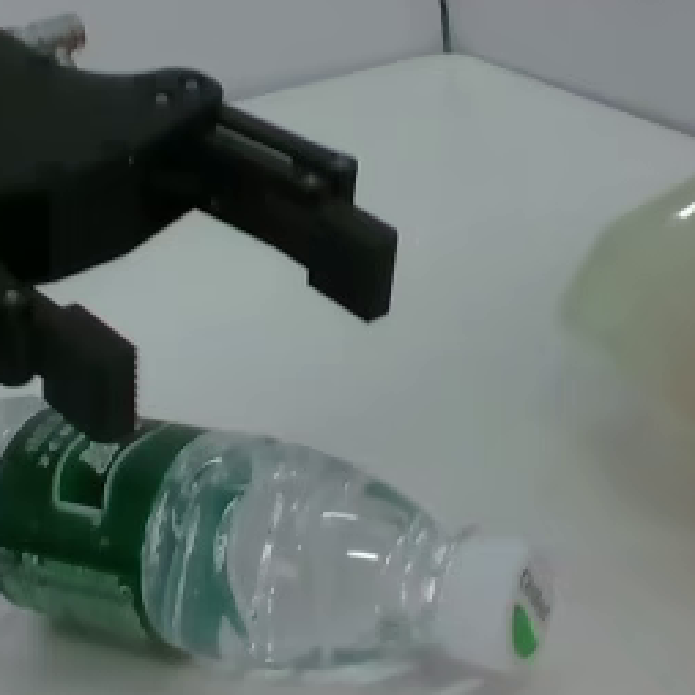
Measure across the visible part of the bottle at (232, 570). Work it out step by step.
Real size ≈ 5.9 cm
Opposite edges: (212, 659), (264, 438)
Apparent size = √((264 − 212)² + (659 − 438)²) = 227 px
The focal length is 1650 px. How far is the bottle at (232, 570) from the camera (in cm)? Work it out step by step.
Depth = focal length × real size ÷ apparent size = 1650 × 5.9 ÷ 227 = 42.9 cm
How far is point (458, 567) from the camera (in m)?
0.41
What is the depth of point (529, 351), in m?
0.61
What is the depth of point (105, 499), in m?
0.44
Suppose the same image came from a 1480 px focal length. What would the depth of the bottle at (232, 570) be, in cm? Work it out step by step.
Depth = focal length × real size ÷ apparent size = 1480 × 5.9 ÷ 227 = 38.5 cm
